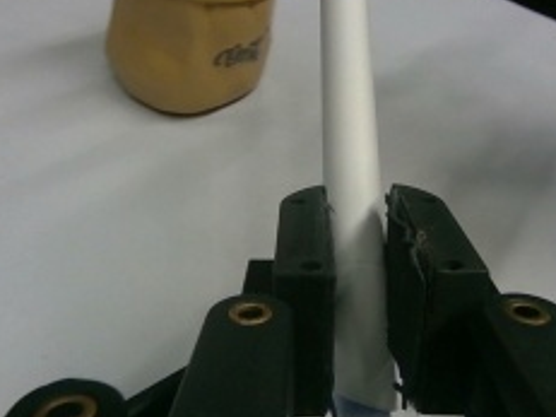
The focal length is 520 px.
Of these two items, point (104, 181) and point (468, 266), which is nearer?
point (468, 266)

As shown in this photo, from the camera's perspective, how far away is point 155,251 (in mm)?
206

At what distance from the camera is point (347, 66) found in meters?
0.108

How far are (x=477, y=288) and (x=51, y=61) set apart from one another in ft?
0.894

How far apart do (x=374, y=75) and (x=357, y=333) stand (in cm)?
27.8

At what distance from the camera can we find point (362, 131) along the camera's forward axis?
3.91 inches

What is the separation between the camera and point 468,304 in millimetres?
73

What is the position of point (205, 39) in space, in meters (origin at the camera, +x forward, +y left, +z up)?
(0.242, 0.032, 0.077)

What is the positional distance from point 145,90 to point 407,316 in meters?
0.210

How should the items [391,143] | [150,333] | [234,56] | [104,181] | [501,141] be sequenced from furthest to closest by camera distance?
[501,141], [391,143], [234,56], [104,181], [150,333]

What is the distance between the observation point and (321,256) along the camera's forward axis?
0.255 feet

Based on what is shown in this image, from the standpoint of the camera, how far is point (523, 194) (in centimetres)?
27.8

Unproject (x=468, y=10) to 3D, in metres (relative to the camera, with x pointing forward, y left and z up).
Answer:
(0.458, -0.170, 0.176)

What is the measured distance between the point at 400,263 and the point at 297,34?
30.4cm

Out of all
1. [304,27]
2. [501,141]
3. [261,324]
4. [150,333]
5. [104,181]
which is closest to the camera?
[261,324]

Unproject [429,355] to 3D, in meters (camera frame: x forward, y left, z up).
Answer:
(0.075, -0.022, -0.022)

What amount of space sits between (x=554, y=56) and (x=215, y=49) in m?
0.319

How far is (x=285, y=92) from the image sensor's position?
0.304 metres

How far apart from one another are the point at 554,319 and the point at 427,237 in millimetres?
22

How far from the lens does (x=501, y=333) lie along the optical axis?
0.211 ft

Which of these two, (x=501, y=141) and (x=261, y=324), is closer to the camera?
(x=261, y=324)

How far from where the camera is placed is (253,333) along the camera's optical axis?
0.067 meters

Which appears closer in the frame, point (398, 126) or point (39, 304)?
point (39, 304)
